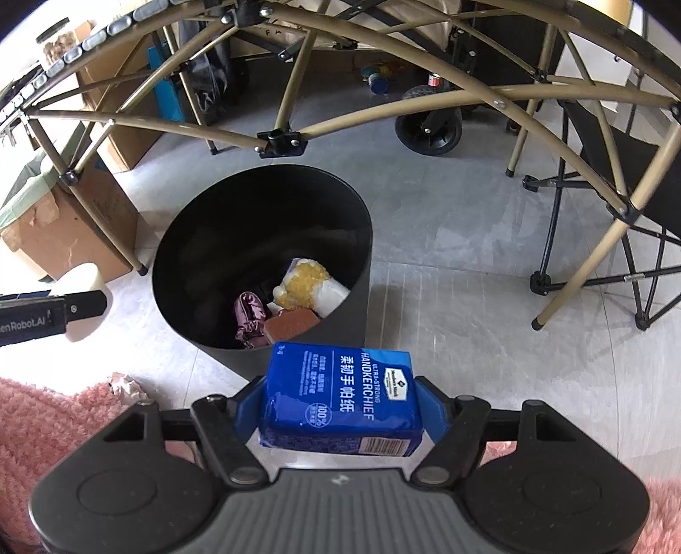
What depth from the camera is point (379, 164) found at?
2.387ft

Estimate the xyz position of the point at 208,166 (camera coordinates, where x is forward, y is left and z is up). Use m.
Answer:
(0.784, 0.385, 0.401)

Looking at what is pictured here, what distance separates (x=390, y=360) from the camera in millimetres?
131

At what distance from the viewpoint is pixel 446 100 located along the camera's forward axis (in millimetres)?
221

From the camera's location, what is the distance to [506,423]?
81mm

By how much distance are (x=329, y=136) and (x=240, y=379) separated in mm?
681

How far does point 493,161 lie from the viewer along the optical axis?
725 mm

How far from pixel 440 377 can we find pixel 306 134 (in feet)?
1.324

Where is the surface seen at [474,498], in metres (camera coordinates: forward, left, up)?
(0.047, -0.024, -0.035)

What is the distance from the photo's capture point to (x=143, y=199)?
753 mm

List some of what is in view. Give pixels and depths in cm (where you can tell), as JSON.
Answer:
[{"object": "yellow-and-white plush toy", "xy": [304, 285], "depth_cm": 42.6}, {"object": "pink rug", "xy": [55, 425]}, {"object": "purple wrapper", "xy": [248, 315], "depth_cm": 44.9}, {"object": "sponge", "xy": [87, 277], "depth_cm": 18.3}, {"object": "blue handkerchief tissue pack", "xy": [340, 396], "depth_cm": 11.6}, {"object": "brown block", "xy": [291, 324], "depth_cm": 41.2}]

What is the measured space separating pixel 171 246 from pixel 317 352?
10.27 inches

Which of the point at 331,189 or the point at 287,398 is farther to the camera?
the point at 331,189

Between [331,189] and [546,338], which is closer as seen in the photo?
[331,189]

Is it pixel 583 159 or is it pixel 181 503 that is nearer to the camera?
pixel 181 503

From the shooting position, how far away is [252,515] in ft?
0.144

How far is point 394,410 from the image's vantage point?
113mm

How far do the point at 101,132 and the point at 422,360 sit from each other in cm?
59.9
